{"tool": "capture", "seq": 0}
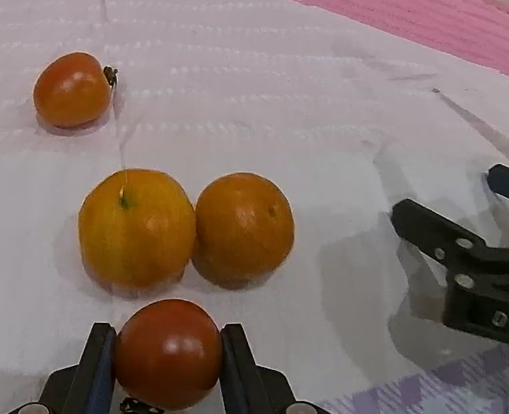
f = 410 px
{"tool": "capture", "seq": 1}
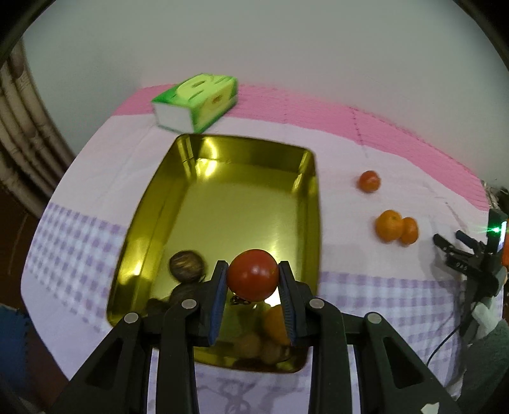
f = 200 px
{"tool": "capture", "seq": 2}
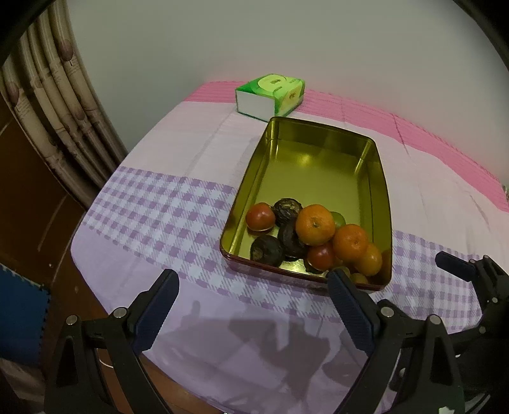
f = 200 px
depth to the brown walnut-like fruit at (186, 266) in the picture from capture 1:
17.4cm
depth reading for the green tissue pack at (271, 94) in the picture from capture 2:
30.9cm
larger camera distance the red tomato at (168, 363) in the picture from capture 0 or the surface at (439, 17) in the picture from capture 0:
the surface at (439, 17) in the picture from capture 0
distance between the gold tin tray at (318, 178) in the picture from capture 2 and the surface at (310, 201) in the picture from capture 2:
4.4cm
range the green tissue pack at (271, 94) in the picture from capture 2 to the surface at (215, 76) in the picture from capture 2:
31.8cm
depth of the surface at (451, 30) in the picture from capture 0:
34.4cm
